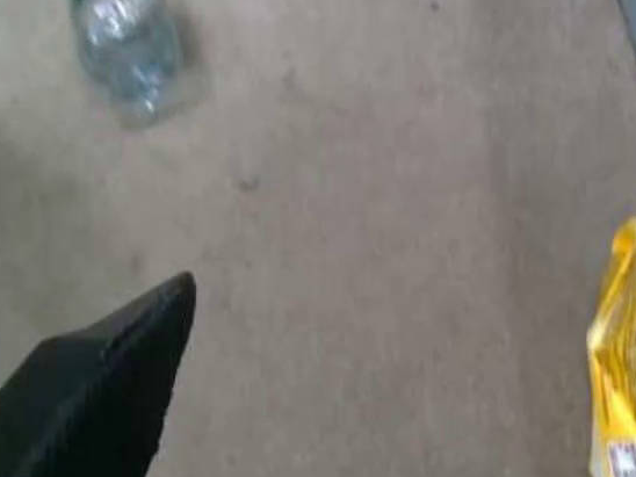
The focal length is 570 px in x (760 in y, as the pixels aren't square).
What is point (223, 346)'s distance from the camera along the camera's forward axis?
311 millimetres

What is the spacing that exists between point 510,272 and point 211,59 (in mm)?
238

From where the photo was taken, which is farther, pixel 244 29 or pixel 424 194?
pixel 244 29

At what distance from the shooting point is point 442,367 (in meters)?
0.296

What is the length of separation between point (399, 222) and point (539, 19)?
7.37 inches

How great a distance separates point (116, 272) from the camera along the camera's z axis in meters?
0.339

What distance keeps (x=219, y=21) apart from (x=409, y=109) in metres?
0.154

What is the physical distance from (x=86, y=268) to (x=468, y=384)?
22.1cm

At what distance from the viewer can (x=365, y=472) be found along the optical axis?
10.70 inches

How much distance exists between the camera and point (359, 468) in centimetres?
27.3

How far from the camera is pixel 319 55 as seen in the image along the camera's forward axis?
417 millimetres

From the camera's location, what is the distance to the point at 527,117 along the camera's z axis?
1.231ft

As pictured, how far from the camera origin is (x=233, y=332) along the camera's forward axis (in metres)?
0.315

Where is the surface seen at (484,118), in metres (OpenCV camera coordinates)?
(0.113, -0.061, 0.378)

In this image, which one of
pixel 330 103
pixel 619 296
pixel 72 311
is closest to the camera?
pixel 619 296

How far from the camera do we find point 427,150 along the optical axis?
367 mm

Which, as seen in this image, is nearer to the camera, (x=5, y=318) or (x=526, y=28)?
(x=5, y=318)

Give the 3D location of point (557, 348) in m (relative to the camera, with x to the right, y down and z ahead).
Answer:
(0.132, 0.045, 0.296)

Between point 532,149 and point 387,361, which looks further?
point 532,149

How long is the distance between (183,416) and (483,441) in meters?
0.152

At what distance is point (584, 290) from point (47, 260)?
0.311 metres

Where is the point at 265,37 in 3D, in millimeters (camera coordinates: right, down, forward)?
(-37, -109, 429)

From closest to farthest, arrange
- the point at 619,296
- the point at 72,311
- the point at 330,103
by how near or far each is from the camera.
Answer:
the point at 619,296 < the point at 72,311 < the point at 330,103
